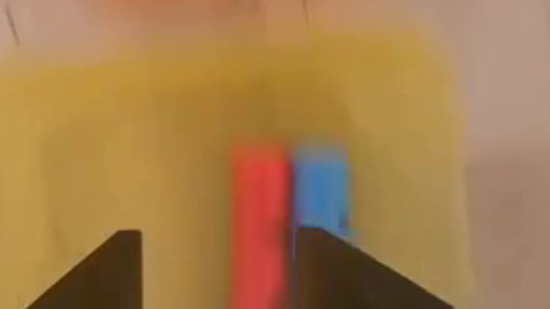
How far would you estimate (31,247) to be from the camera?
0.725 ft

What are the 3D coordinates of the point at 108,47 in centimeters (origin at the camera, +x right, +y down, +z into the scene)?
(-5.8, -3.7, 22.2)

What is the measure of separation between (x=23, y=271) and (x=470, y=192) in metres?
0.16

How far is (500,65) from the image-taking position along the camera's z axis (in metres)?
0.23

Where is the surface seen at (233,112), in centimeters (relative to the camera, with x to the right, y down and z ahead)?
(-1.5, -1.5, 22.6)

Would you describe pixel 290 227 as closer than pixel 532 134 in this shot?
Yes

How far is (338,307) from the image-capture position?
0.09 m

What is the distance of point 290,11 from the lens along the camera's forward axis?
0.745 feet

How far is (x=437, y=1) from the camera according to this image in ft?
0.76

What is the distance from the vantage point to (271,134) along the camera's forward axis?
22.7cm

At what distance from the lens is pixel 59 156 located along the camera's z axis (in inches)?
8.70

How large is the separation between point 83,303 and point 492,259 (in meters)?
0.19

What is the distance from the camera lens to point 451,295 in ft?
0.77

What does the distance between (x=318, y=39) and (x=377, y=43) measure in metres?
0.02

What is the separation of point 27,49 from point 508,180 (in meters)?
0.17

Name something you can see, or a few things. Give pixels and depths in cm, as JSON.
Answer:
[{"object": "blue marker", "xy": [322, 213], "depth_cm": 21.4}, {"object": "red marker", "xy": [257, 305], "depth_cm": 21.0}]
